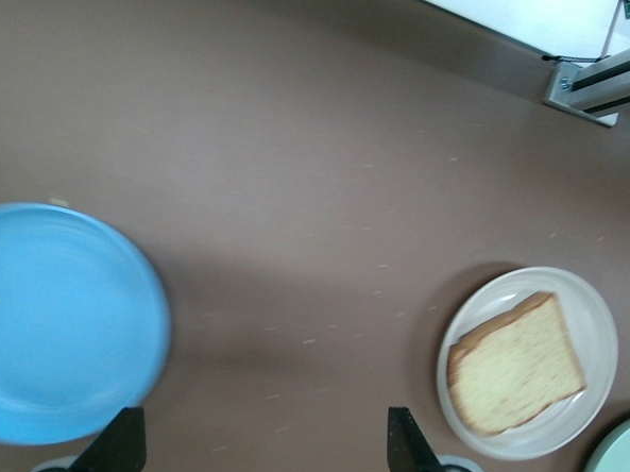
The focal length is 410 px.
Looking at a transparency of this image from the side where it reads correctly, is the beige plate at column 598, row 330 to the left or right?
right

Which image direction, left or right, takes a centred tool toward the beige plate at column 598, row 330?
right

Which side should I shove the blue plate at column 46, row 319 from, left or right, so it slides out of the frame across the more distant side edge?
left

